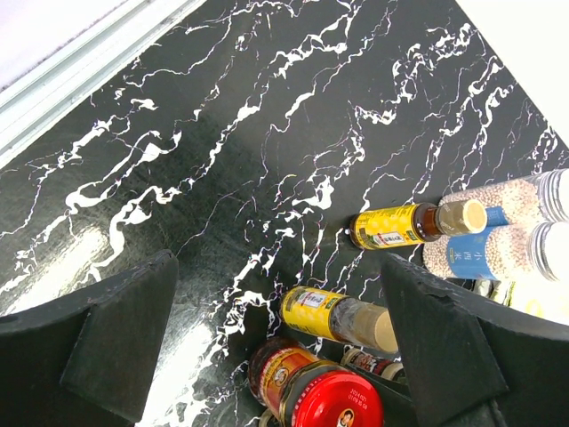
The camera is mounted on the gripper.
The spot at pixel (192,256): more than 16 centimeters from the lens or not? yes
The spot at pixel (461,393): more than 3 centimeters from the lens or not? yes
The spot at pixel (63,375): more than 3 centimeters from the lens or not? yes
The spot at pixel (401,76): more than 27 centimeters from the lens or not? yes
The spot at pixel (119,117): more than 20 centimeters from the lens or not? yes
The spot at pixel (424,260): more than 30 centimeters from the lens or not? yes
